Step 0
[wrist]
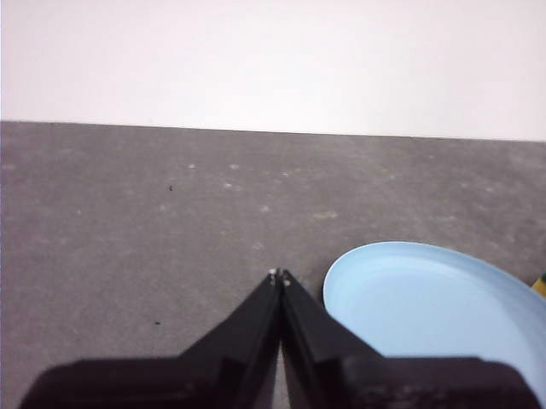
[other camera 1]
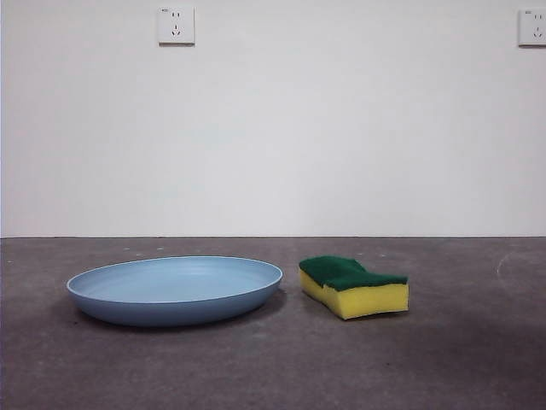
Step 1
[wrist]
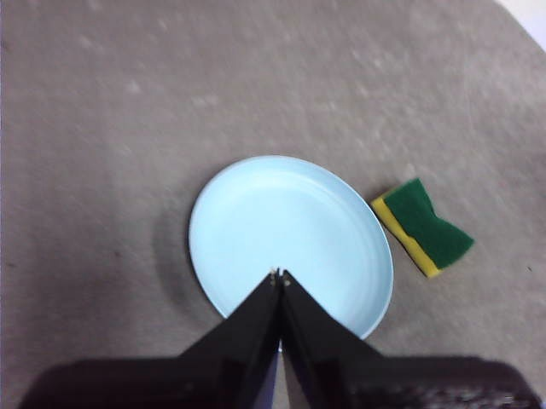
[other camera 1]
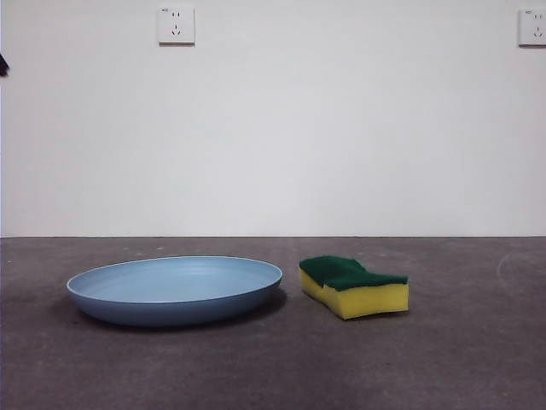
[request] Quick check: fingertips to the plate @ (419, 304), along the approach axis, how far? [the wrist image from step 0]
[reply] 180mm
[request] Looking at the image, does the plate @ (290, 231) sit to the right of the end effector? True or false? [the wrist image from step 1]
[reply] True
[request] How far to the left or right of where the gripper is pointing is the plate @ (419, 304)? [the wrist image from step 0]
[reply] Right: 125mm
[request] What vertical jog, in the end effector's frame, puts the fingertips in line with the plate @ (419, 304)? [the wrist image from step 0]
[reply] Down: 133mm
